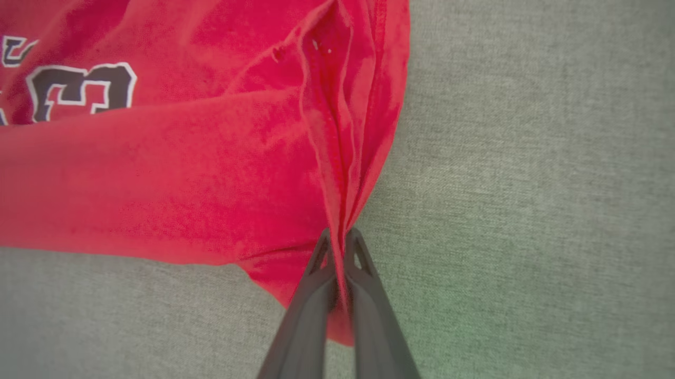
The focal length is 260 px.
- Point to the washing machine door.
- Not in the image.
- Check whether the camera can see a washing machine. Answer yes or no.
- No.
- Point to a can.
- No can in this image.
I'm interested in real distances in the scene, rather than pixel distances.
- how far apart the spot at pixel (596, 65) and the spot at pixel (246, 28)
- 165mm.
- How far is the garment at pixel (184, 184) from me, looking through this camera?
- 127mm.
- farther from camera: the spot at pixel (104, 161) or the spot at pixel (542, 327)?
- The spot at pixel (104, 161).
